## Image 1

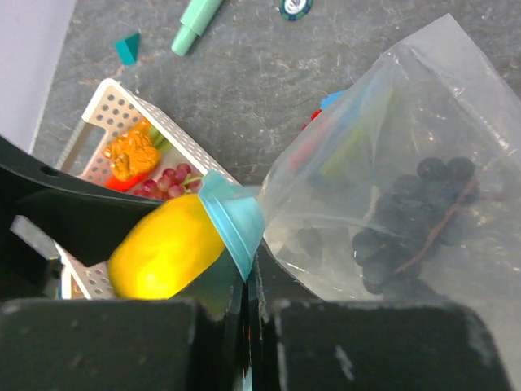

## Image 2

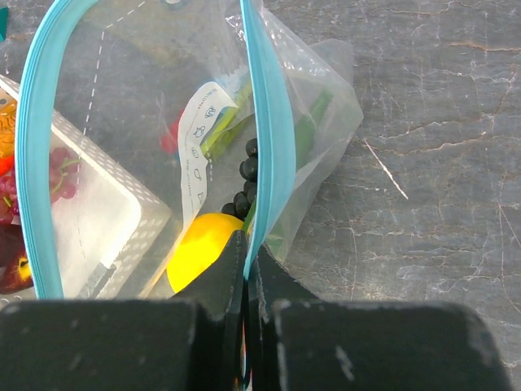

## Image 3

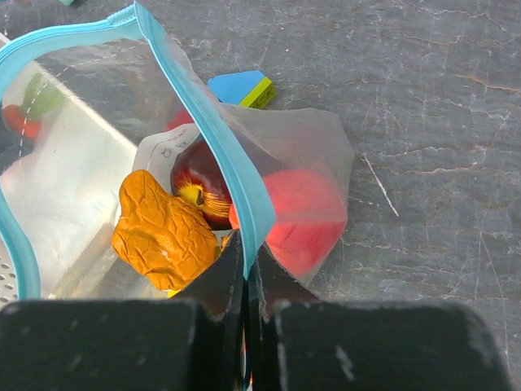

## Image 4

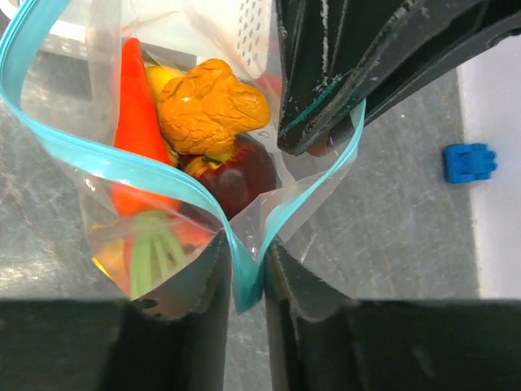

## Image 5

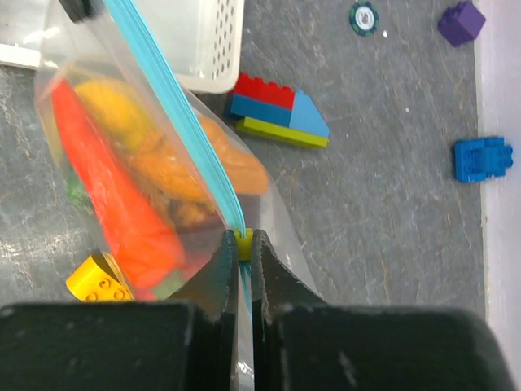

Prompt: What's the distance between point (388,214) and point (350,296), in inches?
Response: 4.6 in

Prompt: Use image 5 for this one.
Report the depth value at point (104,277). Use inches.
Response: 12.2 in

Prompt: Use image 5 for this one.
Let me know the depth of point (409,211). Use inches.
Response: 18.6 in

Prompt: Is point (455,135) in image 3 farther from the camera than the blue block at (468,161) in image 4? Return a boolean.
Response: false

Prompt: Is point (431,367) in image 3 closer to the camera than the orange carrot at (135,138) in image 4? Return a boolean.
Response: true

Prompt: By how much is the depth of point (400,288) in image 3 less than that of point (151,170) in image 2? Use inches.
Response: 2.2 in

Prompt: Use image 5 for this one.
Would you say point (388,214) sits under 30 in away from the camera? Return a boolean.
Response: true

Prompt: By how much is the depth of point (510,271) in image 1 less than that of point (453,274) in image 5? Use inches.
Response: 9.4 in

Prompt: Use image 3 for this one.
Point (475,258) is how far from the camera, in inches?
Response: 12.9 in

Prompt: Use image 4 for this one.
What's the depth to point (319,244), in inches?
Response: 17.4 in

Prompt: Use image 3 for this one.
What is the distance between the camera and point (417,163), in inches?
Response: 13.6 in

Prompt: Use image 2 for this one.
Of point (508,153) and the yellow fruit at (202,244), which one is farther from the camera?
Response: point (508,153)

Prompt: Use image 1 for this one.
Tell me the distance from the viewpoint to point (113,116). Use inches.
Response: 17.5 in

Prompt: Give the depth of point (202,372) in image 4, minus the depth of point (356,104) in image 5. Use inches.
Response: -14.4 in

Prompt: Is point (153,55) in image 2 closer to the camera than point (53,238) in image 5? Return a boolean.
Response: false

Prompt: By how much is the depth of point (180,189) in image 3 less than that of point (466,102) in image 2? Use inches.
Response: 2.6 in

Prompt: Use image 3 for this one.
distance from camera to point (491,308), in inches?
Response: 12.7 in

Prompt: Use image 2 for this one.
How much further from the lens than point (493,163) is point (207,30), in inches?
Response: 3.1 in

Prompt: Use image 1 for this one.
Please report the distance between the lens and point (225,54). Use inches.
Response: 17.3 in

